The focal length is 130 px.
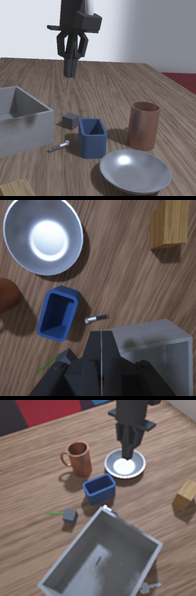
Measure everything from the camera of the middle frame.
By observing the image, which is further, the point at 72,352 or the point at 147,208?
the point at 72,352

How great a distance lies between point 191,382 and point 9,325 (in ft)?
1.366

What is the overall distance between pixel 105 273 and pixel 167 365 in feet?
0.976

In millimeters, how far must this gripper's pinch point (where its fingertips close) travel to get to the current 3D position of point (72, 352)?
254

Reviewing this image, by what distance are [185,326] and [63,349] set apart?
0.316 m

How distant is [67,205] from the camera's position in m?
0.234

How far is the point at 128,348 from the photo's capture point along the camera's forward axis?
0.768ft

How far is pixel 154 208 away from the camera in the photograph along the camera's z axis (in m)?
0.264

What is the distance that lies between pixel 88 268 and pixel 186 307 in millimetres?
258

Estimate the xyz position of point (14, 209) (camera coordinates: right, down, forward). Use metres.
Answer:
(-0.151, -0.160, 0.239)

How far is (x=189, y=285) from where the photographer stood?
0.984 ft

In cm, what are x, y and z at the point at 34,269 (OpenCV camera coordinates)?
(-12.7, -5.6, 26.2)

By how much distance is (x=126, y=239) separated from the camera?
0.906 feet

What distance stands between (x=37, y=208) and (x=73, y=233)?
0.256 feet

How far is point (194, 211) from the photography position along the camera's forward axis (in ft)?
0.871

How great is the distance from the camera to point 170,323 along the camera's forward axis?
29.0 cm

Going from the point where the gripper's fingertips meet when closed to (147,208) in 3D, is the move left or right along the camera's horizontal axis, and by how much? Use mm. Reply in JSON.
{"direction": "right", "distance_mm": 100}

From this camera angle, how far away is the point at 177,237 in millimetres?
219

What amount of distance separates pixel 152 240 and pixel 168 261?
0.209ft

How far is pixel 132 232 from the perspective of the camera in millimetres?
273

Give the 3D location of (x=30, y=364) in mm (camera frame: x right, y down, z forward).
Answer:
(-175, 171, 339)
